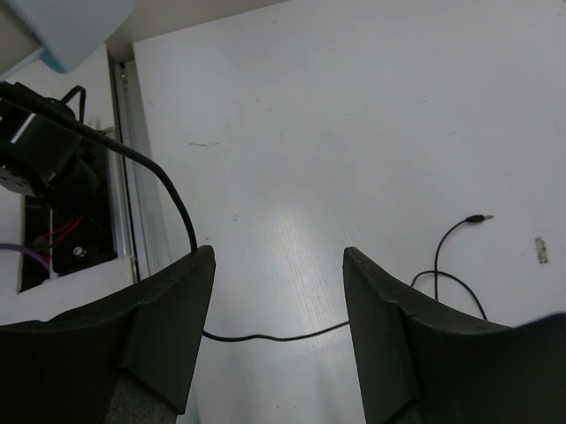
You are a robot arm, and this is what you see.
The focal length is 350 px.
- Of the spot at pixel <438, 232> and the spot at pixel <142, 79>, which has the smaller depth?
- From the camera's viewpoint, the closer of the spot at pixel <438, 232> and the spot at pixel <142, 79> is the spot at pixel <438, 232>.
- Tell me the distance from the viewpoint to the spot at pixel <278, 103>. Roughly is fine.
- The distance from the camera to the spot at pixel <278, 103> comes out to 49 centimetres.
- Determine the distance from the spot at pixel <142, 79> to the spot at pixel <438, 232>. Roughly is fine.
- Between the spot at pixel <142, 79> and the spot at pixel <438, 232>, the distance is 48 centimetres.
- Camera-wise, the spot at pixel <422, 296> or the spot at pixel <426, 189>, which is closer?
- Comparing the spot at pixel <422, 296> with the spot at pixel <426, 189>, the nearer to the camera is the spot at pixel <422, 296>.
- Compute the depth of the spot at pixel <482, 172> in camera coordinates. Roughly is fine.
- The estimated depth of the spot at pixel <482, 172> from the camera is 42 centimetres.
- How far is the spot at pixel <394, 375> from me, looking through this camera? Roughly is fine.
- The camera is separated from the spot at pixel <394, 375> by 7 centimetres.
